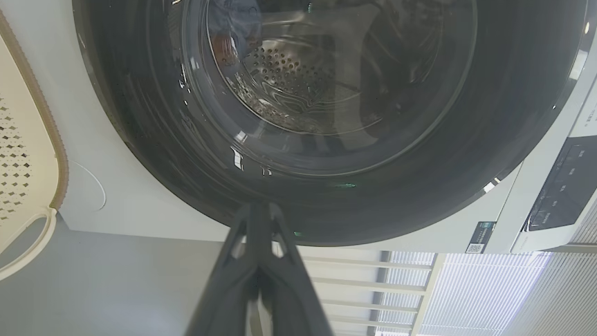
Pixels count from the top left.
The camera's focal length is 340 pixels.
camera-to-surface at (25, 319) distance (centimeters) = 48
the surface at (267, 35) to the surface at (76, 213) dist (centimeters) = 42
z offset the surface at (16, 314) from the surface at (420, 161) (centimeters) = 7
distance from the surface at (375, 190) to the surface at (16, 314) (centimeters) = 55
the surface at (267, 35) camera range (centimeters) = 37
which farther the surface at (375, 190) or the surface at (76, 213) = surface at (76, 213)
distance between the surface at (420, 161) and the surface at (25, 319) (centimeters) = 61
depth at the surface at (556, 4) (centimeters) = 29
